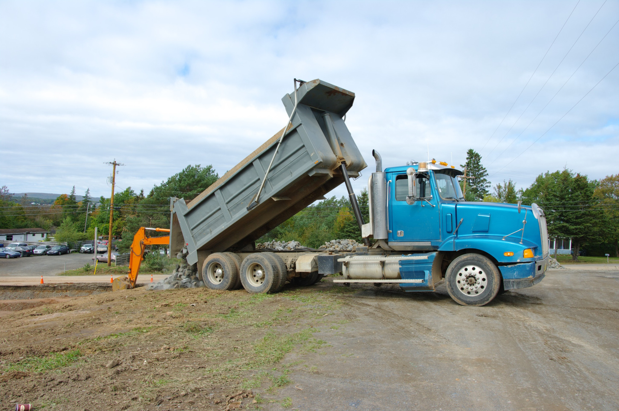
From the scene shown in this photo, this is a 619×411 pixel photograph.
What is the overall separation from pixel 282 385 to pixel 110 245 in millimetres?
34348

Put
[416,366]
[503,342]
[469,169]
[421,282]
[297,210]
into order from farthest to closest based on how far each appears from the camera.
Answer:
[469,169] > [297,210] > [421,282] > [503,342] > [416,366]

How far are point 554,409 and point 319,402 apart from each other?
1910 millimetres

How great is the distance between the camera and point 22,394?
3.37 m

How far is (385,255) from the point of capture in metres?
8.40

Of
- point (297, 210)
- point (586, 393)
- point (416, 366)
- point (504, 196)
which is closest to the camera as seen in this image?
point (586, 393)

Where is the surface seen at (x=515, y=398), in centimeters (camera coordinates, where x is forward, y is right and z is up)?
(341, 178, -167)

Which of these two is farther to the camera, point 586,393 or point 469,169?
point 469,169

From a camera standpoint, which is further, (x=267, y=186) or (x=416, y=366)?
(x=267, y=186)

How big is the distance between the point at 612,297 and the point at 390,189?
18.1 feet

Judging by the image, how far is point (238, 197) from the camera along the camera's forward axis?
8.95 meters

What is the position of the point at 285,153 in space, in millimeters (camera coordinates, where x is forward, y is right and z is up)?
(8289, -497, 1093)

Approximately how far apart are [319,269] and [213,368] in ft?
15.9

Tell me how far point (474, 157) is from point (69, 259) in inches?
2225

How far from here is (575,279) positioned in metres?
12.5

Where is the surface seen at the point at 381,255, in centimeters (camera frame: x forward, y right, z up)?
(846, 155, -106)

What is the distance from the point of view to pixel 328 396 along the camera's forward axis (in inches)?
137

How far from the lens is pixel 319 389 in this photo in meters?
3.64

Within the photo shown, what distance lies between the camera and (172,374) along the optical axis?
393 cm

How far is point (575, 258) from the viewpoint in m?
33.4

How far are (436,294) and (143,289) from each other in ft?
24.9

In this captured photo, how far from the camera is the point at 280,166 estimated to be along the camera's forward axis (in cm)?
838

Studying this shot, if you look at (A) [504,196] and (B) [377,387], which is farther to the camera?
(A) [504,196]
